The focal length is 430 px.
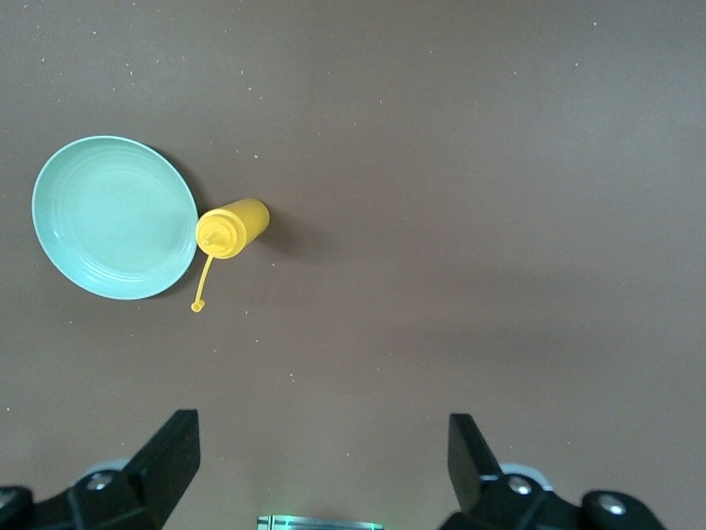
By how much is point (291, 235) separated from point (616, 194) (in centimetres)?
41.1

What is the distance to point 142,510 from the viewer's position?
9.1cm

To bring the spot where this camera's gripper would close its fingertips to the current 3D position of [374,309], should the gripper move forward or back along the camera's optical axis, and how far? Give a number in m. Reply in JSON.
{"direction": "forward", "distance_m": 0.403}

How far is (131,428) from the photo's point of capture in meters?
0.610

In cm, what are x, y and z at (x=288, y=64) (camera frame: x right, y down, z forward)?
(-7.8, -23.4, 49.1)

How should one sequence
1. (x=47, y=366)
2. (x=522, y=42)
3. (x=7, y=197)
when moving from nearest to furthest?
(x=522, y=42), (x=7, y=197), (x=47, y=366)

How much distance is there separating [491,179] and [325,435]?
41.9 centimetres

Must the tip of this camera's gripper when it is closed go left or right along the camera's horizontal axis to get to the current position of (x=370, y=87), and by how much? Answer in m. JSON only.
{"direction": "right", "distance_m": 0.027}

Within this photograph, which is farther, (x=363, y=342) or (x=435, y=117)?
(x=363, y=342)

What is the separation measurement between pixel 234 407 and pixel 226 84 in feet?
1.400

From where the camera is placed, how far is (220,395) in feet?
1.962

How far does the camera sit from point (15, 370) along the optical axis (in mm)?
585

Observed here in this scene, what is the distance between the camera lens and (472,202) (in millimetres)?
532

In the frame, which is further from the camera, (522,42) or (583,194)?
(583,194)

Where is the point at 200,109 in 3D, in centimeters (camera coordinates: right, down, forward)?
(-18.4, -18.5, 50.2)

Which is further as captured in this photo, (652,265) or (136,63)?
(652,265)

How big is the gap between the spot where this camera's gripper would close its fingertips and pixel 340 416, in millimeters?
470

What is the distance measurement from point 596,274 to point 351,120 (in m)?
0.374

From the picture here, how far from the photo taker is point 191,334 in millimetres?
574

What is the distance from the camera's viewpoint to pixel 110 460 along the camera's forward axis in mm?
623

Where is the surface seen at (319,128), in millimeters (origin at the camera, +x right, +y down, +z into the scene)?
(-44, -165, 509)

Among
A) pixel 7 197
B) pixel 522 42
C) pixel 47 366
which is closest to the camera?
pixel 522 42

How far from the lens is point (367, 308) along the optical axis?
1.858 feet

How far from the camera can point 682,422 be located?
616mm

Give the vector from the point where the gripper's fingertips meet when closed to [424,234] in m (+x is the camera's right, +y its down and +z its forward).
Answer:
(0.097, -0.100, 0.377)

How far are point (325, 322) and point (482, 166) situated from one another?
0.282 metres

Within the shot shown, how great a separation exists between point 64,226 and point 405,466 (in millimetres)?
565
